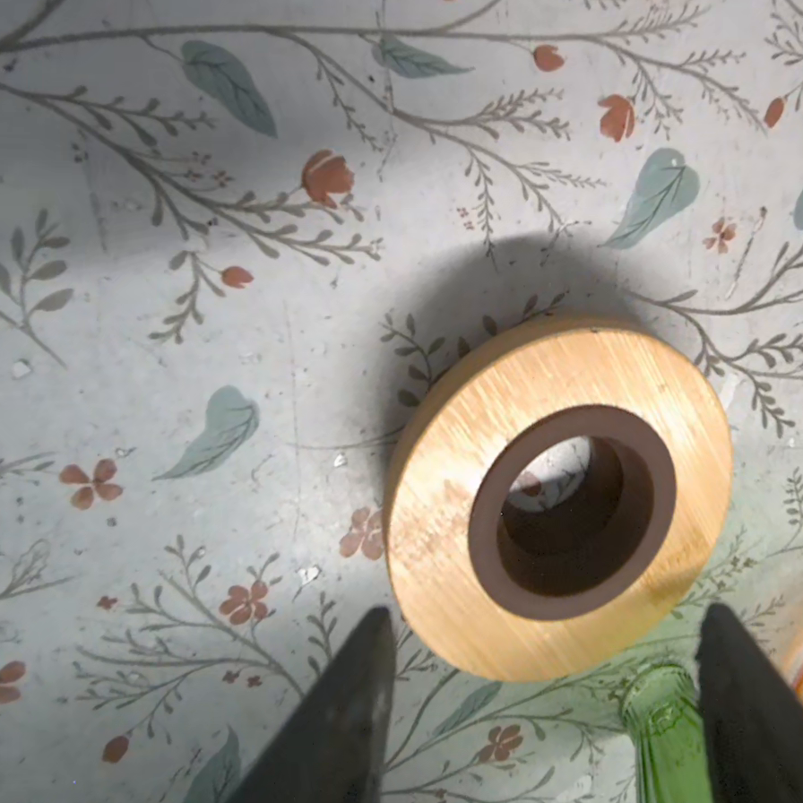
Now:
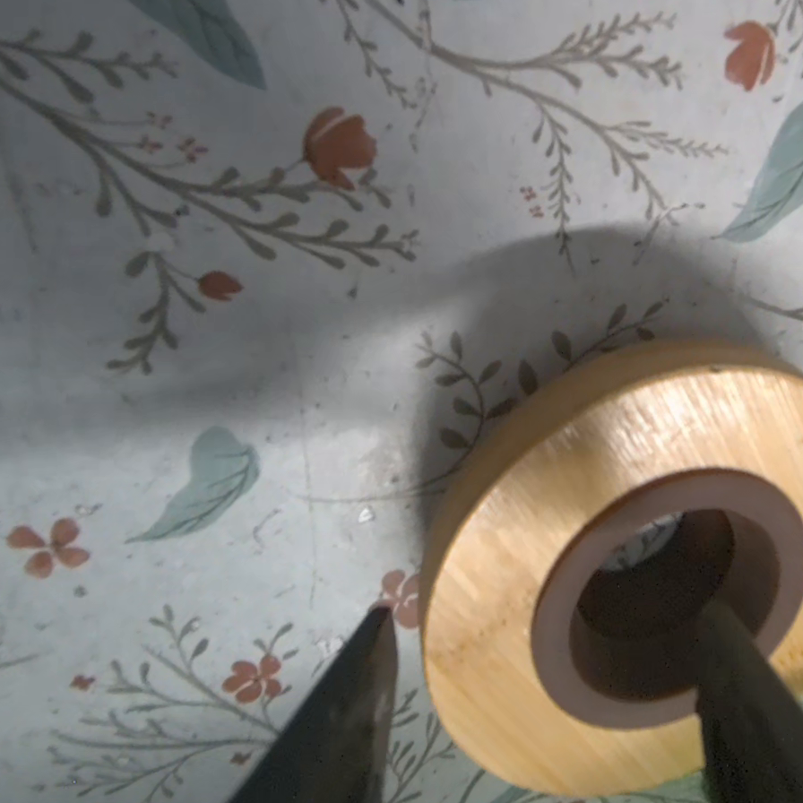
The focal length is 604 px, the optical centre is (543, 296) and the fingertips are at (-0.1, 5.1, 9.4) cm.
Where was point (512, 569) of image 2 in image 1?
[450, 483]
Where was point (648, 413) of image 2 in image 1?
[548, 363]
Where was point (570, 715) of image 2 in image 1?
[499, 607]
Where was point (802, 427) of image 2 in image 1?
[661, 377]
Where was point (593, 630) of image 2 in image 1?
[518, 547]
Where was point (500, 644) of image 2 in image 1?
[445, 546]
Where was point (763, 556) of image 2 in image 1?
[641, 479]
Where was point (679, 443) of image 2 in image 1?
[572, 386]
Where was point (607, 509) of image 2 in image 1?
[520, 435]
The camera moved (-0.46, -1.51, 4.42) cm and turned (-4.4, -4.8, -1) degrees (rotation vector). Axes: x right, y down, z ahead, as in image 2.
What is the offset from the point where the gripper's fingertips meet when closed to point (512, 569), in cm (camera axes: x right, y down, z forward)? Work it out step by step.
In image 1: (450, 483)
Lens distortion: small
With the camera's turn undone = (450, 483) rotated by (4.4, 4.8, 1) degrees = (500, 431)
Parallax in y = 431 - 569 = -138 px
Pixels from centre = 431 - 296 = 135 px
Depth = (focal length · move down - pixels from centre · move ahead) / parallax = (604 · (-1.51) - 135 · 4.42) / (-138) = (-912.04 - 596.7) / (-138) = -1508.74 / (-138) = 10.9 cm
Right of the camera ≈ -0.6 cm
Down from the camera ≈ 4.6 cm
Offset = (right, down, depth) - fingertips = (-0.6, 4.6, 10.9) - (-0.1, 5.1, 9.4) = (-0.5, -0.5, 1.5) cm
Is that point where the fingertips would close? no
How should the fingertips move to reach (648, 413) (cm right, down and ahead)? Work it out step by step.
In image 1: (548, 363)
Lens distortion: small
With the camera's turn undone = (548, 363) rotated by (4.4, 4.8, 1) degrees = (598, 317)
Parallax in y = 317 - 413 = -96 px
Pixels from centre = 317 - 296 = 21 px
Depth = (focal length · move down - pixels from centre · move ahead) / parallax = (604 · (-1.51) - 21 · 4.42) / (-96) = (-912.04 - 92.82) / (-96) = -1004.86 / (-96) = 10.5 cm
Right of the camera = (x - centre x) · depth / focal length = (648 - 543) · 10.5 / 604 = 1.8 cm
Down from the camera = (y - centre y) · depth / focal length = (413 - 296) · 10.5 / 604 = 2.0 cm
Offset = (right, down, depth) - fingertips = (1.8, 2.0, 10.5) - (-0.1, 5.1, 9.4) = (1.9, -3.1, 1.1) cm
Is that point where the fingertips would close? no
